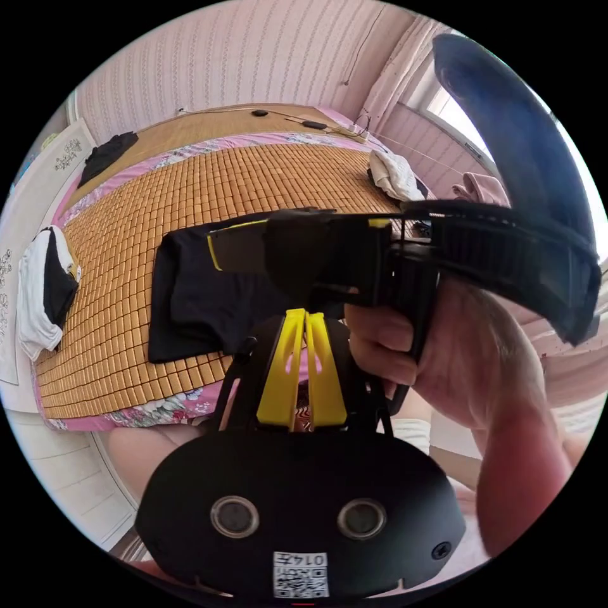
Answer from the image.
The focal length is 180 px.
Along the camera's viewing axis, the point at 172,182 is 403 millimeters out.
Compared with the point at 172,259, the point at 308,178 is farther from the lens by 187 millimeters.
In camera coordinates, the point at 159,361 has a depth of 268 millimeters.
